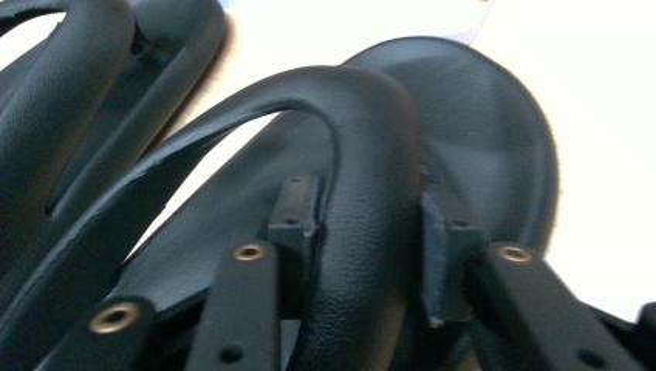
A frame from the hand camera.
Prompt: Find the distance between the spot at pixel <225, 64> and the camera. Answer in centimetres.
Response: 20.2

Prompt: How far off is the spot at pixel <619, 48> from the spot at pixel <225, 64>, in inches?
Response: 8.1

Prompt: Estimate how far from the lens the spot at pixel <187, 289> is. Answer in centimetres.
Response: 12.1

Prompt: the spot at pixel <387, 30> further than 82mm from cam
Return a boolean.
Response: true

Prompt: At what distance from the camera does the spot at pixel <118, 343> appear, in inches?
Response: 2.0

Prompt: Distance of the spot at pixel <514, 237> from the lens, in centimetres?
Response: 10.3

